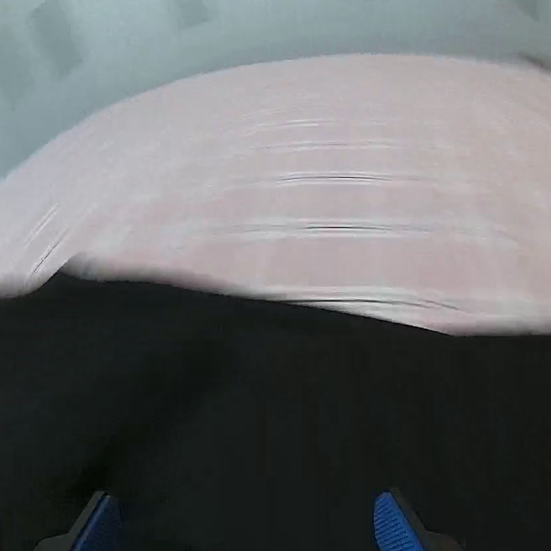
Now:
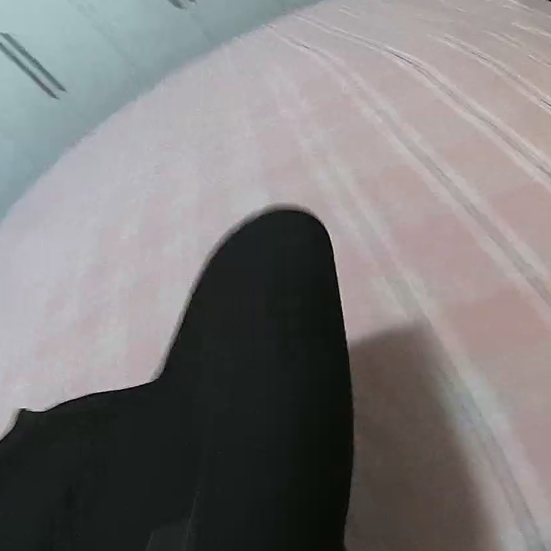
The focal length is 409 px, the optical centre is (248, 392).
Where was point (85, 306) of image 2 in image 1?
[245, 232]
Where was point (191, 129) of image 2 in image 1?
[394, 111]
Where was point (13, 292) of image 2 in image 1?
[107, 176]
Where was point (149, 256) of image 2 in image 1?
[365, 219]
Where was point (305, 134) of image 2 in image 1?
out of view
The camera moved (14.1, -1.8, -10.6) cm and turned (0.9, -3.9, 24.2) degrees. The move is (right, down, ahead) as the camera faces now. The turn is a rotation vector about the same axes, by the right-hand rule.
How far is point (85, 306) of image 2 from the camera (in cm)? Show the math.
In image 1: (245, 232)
Lens distortion: too large to triangulate
Depth by eye ≈ 40.1 cm
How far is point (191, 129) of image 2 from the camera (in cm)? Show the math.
In image 1: (394, 111)
Lens distortion: too large to triangulate
Depth by eye ≈ 53.0 cm
